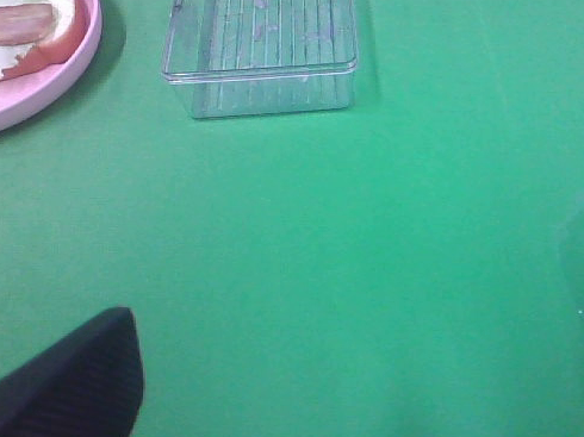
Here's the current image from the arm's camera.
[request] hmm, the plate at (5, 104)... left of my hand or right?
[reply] Left.
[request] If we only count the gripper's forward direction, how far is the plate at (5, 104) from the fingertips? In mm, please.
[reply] 332 mm.
